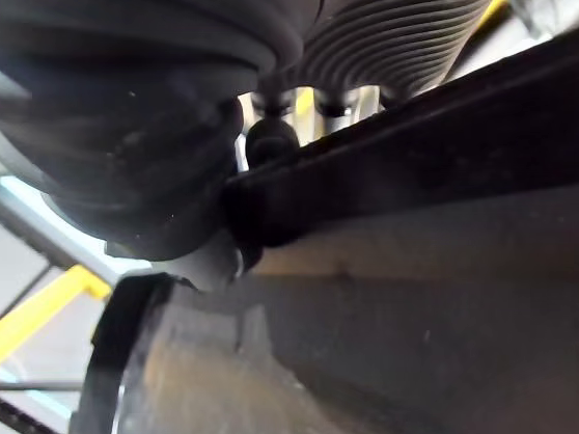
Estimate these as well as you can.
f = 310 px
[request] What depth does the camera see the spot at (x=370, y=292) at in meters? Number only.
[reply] 0.089
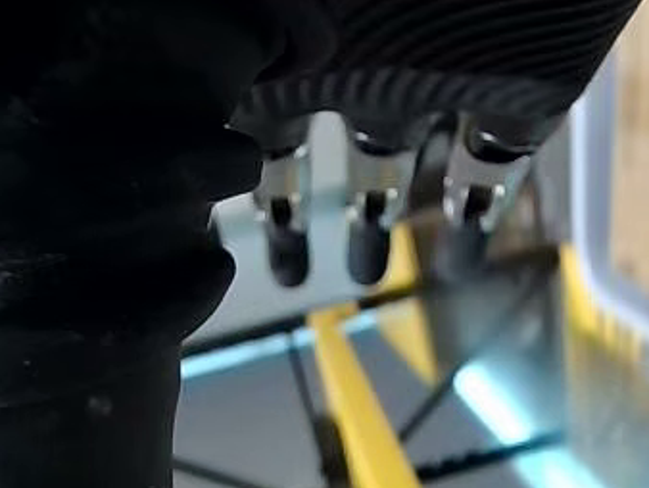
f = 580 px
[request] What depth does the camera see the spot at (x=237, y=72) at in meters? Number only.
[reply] 0.065
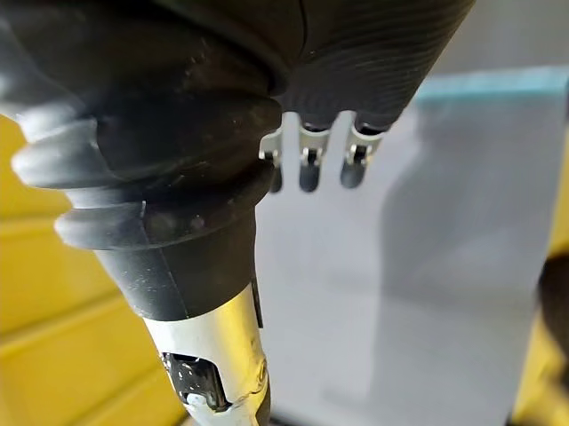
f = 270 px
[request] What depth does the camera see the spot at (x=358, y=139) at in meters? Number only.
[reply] 0.157
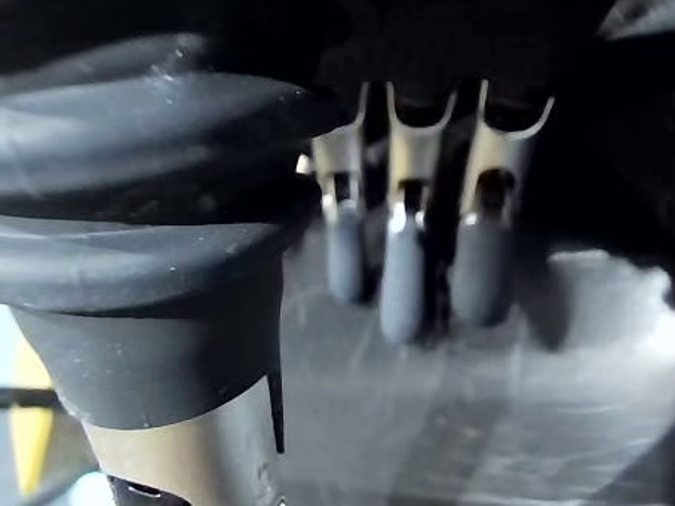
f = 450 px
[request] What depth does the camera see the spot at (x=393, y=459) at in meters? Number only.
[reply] 0.175
